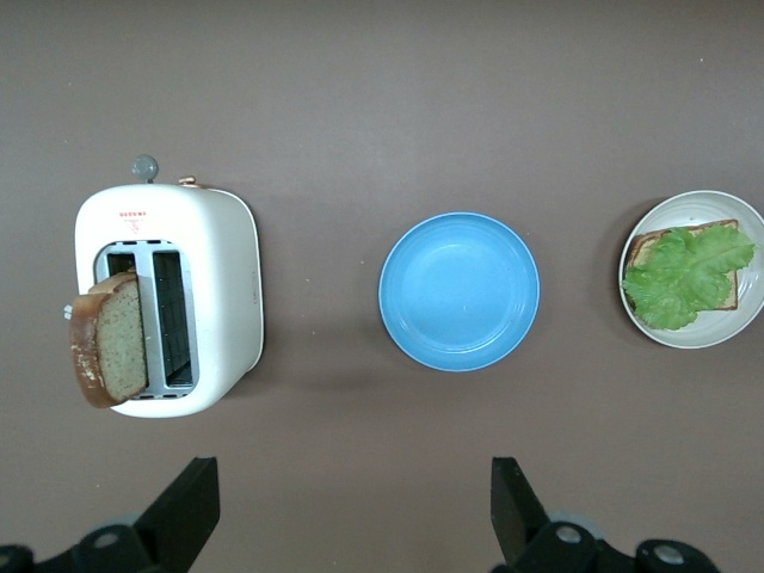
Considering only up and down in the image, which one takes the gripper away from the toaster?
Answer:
Down
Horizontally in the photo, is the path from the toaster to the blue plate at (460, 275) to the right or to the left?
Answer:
Right
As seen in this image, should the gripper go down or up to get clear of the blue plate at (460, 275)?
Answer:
Down
